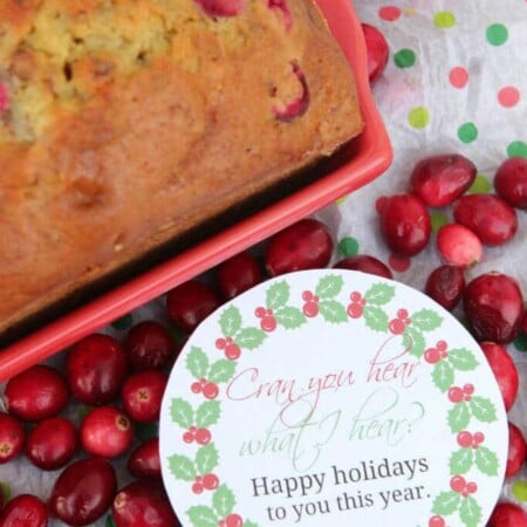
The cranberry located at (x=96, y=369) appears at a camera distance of 33.7 cm.
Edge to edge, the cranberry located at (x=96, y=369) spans 1.5 cm.
